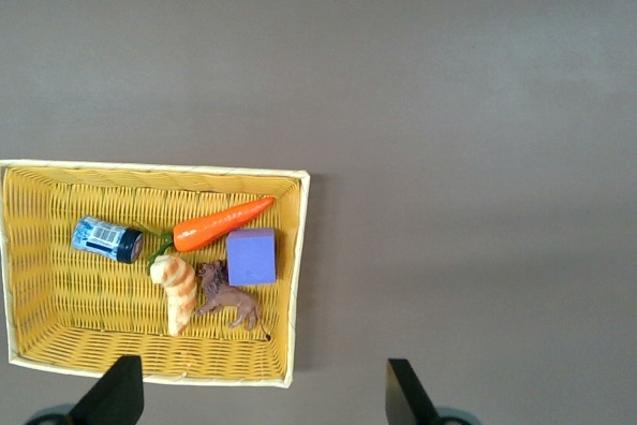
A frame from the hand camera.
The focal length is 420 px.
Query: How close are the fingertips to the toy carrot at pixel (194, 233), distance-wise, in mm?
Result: 405
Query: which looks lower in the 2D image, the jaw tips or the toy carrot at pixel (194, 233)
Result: the jaw tips
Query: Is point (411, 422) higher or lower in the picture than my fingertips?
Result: lower
